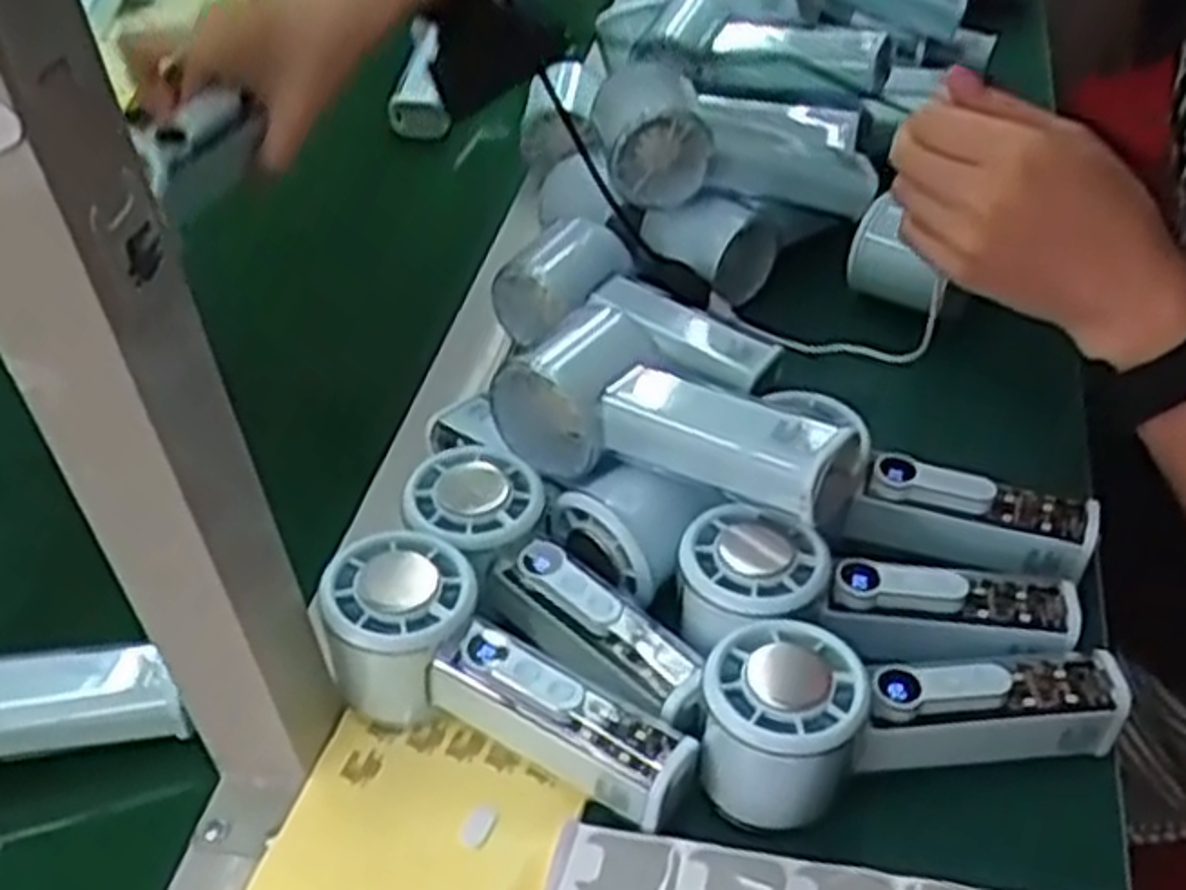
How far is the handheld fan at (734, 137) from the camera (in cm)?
67.1
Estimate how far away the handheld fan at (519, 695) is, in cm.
46.2
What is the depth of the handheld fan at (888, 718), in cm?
44.1
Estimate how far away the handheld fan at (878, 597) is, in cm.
47.3
